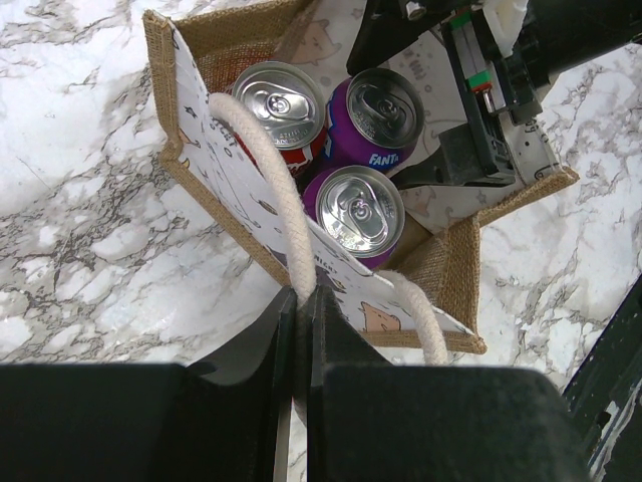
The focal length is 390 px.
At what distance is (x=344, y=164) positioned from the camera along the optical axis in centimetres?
25.4

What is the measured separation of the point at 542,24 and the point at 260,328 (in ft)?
0.514

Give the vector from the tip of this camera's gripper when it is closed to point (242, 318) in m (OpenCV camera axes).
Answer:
(-0.057, 0.038, 0.156)

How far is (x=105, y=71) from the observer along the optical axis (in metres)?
0.307

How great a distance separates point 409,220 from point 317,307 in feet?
0.849

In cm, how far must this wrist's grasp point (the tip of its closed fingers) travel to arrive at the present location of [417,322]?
4.9

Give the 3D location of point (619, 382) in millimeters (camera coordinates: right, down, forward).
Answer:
(311, 143, 410)

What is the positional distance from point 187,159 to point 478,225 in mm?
202

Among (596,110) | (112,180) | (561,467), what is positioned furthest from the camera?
(596,110)

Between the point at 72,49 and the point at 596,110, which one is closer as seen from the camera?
the point at 72,49

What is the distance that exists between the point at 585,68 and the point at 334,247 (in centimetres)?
49.3

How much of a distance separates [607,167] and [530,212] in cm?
14.3

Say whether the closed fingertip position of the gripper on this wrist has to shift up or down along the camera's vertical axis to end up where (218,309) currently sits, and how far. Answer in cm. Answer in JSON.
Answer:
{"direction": "down", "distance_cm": 3.0}

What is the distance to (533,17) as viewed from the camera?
151 millimetres

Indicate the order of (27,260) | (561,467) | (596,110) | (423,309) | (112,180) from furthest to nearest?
1. (596,110)
2. (112,180)
3. (27,260)
4. (423,309)
5. (561,467)

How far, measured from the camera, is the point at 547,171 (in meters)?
0.223

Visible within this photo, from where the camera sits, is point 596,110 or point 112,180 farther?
point 596,110

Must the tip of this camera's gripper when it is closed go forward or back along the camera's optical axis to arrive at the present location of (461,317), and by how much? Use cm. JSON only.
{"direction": "forward", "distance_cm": 4.4}

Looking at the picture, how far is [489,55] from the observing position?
145 mm

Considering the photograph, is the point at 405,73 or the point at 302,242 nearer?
the point at 302,242

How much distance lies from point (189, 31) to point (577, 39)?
0.540 ft

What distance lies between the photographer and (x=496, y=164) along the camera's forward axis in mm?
147

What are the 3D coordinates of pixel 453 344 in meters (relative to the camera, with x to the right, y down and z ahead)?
(0.065, 0.049, 0.196)

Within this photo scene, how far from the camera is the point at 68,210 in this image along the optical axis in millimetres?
281

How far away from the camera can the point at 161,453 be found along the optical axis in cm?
3.0

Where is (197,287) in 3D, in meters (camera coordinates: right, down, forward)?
(-0.097, 0.031, 0.299)

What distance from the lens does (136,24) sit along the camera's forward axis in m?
0.321
